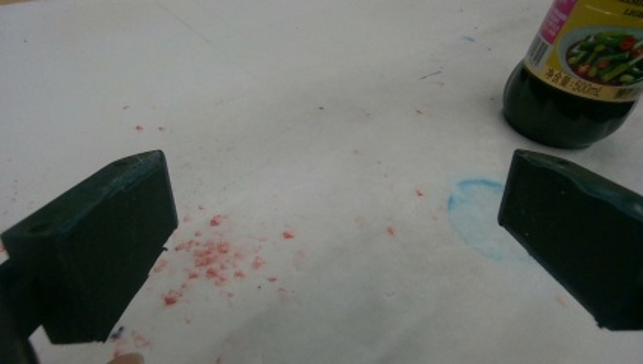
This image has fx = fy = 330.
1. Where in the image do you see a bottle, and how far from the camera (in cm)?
(580, 75), 23cm
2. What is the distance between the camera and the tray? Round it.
I don't see any tray in this image.
